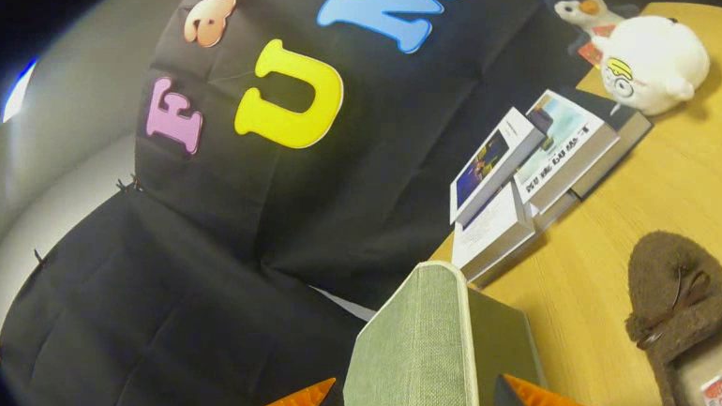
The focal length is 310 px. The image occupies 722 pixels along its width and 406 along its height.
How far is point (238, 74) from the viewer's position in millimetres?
793

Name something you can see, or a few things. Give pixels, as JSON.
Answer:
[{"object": "penguin toy", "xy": [584, 7]}, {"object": "white plush toy", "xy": [650, 63]}]

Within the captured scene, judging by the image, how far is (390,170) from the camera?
2.675 feet

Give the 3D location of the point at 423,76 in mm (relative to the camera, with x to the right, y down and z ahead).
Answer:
(129, -352, 668)

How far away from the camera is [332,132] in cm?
81.0

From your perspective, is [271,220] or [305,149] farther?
[271,220]

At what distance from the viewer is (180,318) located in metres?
0.773

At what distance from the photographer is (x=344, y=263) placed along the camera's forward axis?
102.4cm

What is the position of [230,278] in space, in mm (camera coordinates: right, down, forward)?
(-464, 273, 973)

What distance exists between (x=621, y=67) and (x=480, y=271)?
1.357ft

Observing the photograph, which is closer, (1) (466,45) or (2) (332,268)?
(1) (466,45)

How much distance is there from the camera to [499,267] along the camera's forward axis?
0.438 m

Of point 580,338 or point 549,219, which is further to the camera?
point 549,219

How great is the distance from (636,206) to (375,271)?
85.0 cm

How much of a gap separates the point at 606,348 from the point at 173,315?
3.385ft

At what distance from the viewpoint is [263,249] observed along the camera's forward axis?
1103 millimetres

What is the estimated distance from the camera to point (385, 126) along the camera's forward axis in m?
0.760

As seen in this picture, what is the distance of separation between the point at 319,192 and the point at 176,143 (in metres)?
0.619
